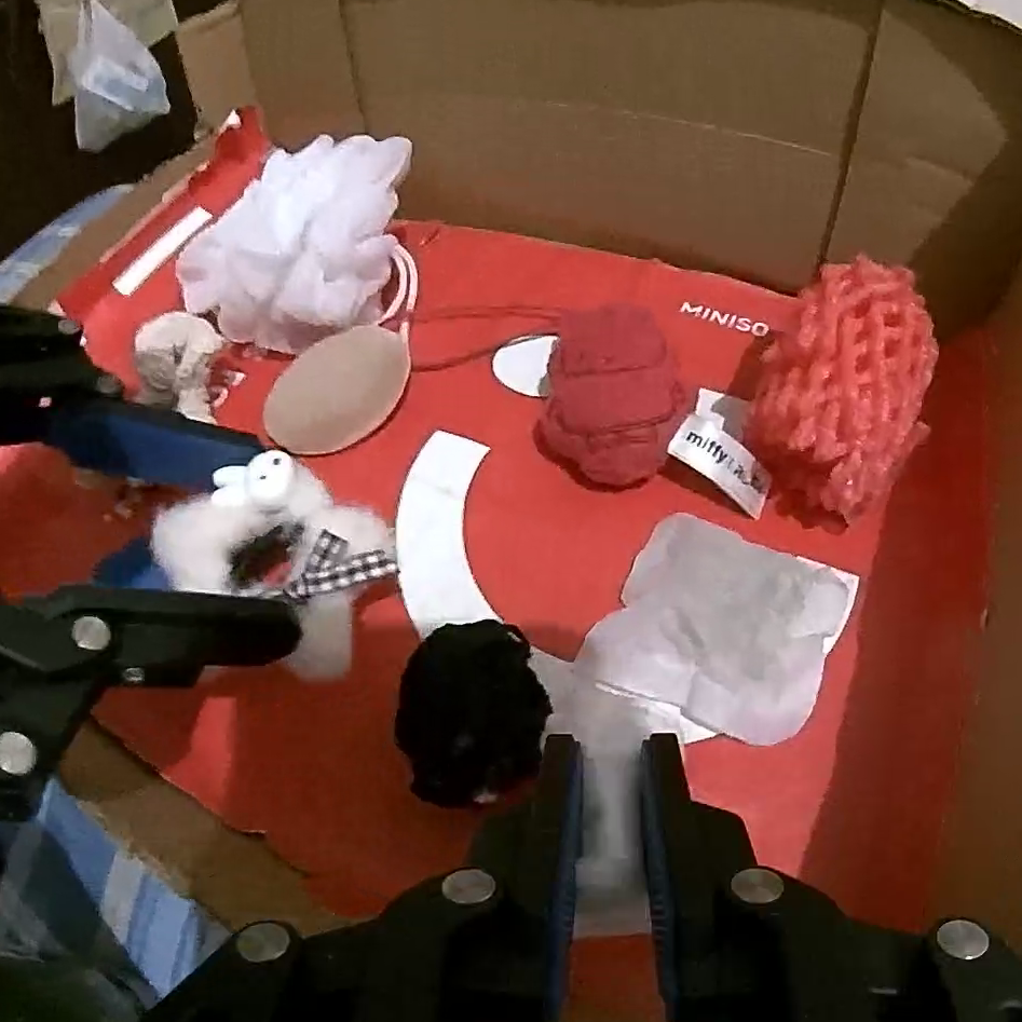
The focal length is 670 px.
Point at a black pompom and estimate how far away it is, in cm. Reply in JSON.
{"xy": [472, 719], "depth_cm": 13.0}
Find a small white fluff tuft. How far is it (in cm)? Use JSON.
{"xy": [612, 816], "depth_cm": 11.2}
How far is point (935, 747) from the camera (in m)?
0.14
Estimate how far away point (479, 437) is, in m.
0.21
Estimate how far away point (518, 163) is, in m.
0.24
